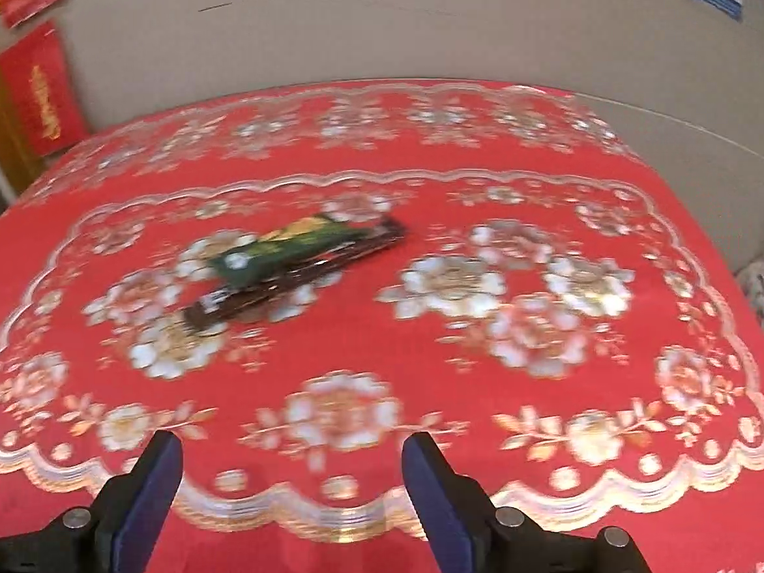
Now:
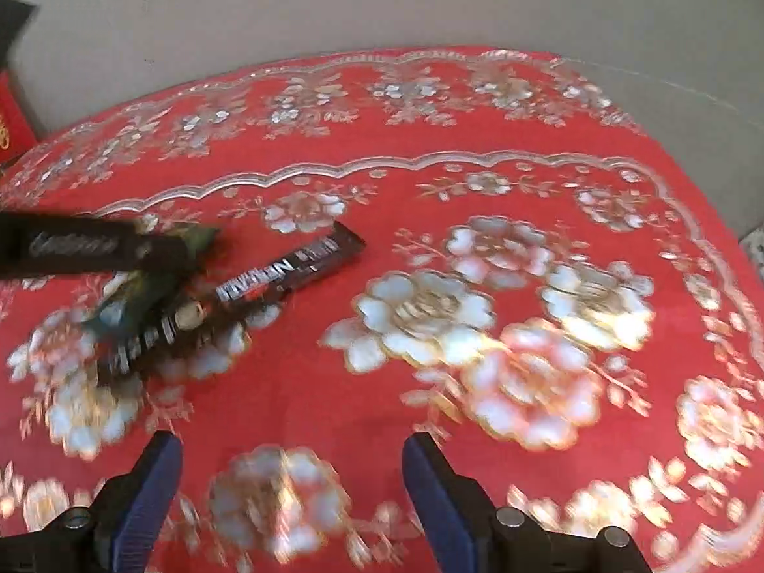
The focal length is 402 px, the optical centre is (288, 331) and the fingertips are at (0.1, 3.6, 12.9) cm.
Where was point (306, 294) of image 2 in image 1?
[361, 265]
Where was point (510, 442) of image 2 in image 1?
[519, 371]
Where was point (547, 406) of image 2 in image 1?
[548, 351]
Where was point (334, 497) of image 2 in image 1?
[390, 407]
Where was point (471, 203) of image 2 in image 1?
[490, 208]
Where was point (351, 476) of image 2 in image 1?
[402, 391]
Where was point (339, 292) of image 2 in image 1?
[387, 265]
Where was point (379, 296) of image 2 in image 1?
[418, 270]
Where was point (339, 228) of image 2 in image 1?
[386, 220]
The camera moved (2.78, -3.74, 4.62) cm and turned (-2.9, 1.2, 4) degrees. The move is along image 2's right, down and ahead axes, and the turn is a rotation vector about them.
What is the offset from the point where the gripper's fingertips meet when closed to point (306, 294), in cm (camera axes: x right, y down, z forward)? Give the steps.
In image 1: (361, 265)
Lens distortion: small
With the camera's turn undone = (361, 265) rotated by (2.9, -1.2, -4) degrees = (348, 240)
Shift in y = 240 - 294 = -54 px
Pixels from centre = 240 - 331 = -91 px
Depth = (focal length * move down - pixels from centre * move ahead) / shift = (402 * (-3.74) - (-91) * 4.62) / (-54) = (-1503.48 - (-420.42)) / (-54) = -1083.06 / (-54) = 20.1 cm
Right of the camera = (x - centre x) * depth / focal length = (306 - 288) * 20.1 / 402 = 0.9 cm
Down from the camera = (y - centre y) * depth / focal length = (294 - 331) * 20.1 / 402 = -1.9 cm
From the fingertips = (right, down, depth) - fingertips = (0.9, -1.9, 20.1) - (0.1, 3.6, 12.9) = (0.8, -5.5, 7.2) cm
Between the fingers? no
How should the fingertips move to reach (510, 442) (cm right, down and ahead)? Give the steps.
In image 1: (519, 371)
Lens distortion: too large to triangulate
Estimated depth ≈ 13.0 cm
Right of the camera ≈ 8.3 cm
Down from the camera ≈ 4.1 cm
From the fingertips = (right, down, depth) - fingertips = (8.3, 4.1, 13.0) - (0.1, 3.6, 12.9) = (8.2, 0.5, 0.1) cm
Between the fingers? no
